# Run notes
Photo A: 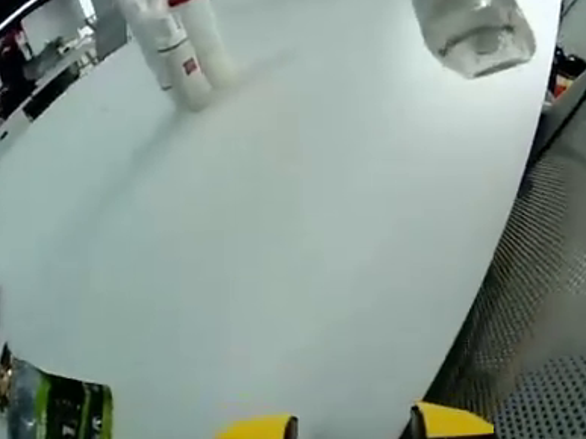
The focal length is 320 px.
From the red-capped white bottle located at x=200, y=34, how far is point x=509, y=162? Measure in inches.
13

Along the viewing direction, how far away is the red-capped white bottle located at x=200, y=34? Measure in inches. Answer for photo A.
12

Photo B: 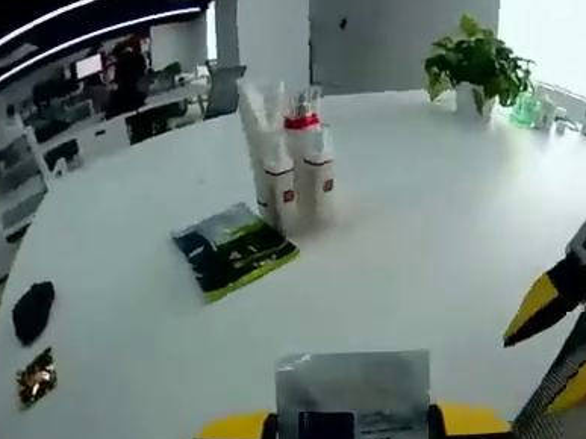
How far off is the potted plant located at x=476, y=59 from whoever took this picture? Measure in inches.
33

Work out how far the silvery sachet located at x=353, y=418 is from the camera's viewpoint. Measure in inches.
4

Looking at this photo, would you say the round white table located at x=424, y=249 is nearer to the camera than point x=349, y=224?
Yes

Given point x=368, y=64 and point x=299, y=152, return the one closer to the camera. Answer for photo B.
point x=299, y=152

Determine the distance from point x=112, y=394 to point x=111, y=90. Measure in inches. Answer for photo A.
23

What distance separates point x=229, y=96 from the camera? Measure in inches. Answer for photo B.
83

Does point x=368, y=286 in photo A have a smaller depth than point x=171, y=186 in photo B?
Yes

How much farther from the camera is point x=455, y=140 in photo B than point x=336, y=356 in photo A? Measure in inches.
22

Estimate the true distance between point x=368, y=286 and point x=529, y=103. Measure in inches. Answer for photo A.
10

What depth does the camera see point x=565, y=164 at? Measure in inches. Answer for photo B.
23

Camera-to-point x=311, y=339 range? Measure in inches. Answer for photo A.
6

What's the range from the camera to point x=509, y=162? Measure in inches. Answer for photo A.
8

